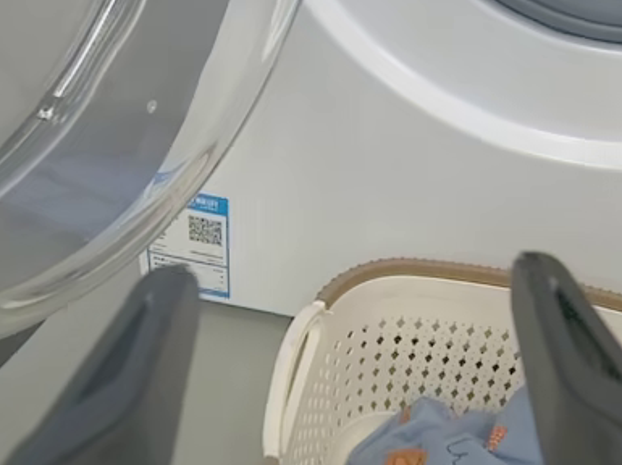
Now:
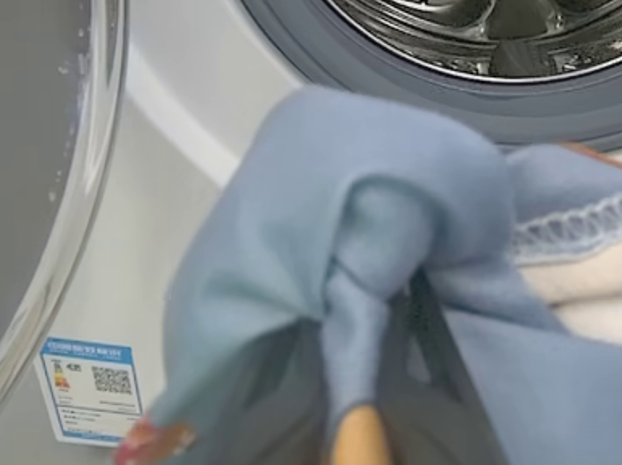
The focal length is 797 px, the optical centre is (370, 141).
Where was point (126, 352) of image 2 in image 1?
[223, 204]
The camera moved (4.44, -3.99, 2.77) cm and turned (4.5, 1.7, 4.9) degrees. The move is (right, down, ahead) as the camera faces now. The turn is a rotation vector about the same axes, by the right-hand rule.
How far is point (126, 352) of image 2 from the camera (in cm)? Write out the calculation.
In image 1: (223, 204)
Lens distortion: small
With the camera's turn undone = (223, 204) rotated by (-4.5, -1.7, -4.9) degrees = (206, 282)
Parallax in x = 206 − 126 = 80 px
Pixels from centre = 206 − 370 = -164 px
Depth = (focal length × move right − pixels from centre × move ahead) / parallax = (797 × 4.44 − (-164) × 2.77) / 80 = (3538.68 − (-454.28)) / 80 = 3992.96 / 80 = 49.9 cm
